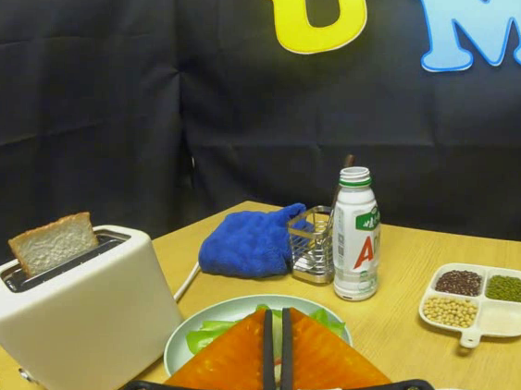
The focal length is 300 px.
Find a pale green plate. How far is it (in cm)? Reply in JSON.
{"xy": [179, 346], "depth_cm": 29.4}
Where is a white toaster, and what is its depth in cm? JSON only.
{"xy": [77, 313], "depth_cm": 20.2}
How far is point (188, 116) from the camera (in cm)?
110.3
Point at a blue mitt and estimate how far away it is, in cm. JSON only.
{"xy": [248, 241], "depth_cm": 50.4}
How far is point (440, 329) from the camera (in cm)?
29.9
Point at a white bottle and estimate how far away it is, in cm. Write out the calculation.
Location: (356, 235)
Edge pixels: (332, 230), (379, 230)
Apparent span = 379 - 332 = 47 px
Physical span ≈ 6.1 cm
Distance from the camera = focal length · physical span / apparent span = 300 · 6.1 / 47 = 38.9 cm
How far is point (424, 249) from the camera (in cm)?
50.5
